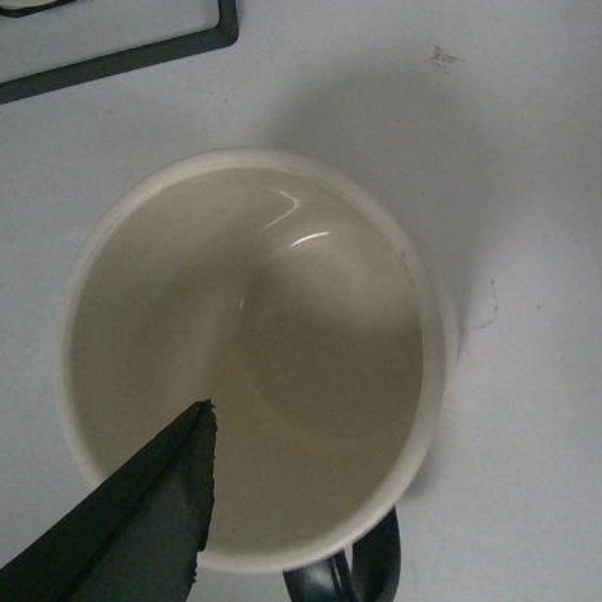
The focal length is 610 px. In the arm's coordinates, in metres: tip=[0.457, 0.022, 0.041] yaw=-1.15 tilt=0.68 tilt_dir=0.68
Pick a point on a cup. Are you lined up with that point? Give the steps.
Cup: at (247, 283)
Where the gripper would land if lowered straight down: (453, 392)
Error right in the picture ≈ -0.083 m
Error up in the picture ≈ 0.033 m
Picture right, in the arm's axes = (cos(yaw), sin(yaw)) = (cos(-1.15), sin(-1.15)) = (0.408, -0.913)
Picture up, in the arm's axes = (-sin(yaw), cos(yaw)) = (0.913, 0.408)
Move = error right × picture right + error up × picture up = -0.083 × (0.408, -0.913) + 0.033 × (0.913, 0.408) = (-0.004, 0.089) m
New position = tip + move = (0.457, 0.022) + (-0.004, 0.089) = (0.453, 0.111) m
Distance to move = √((-0.004)² + 0.089²) = 0.089 m
Lined up (within 0.02 m)? 0.089 ≥ 0.02, so no
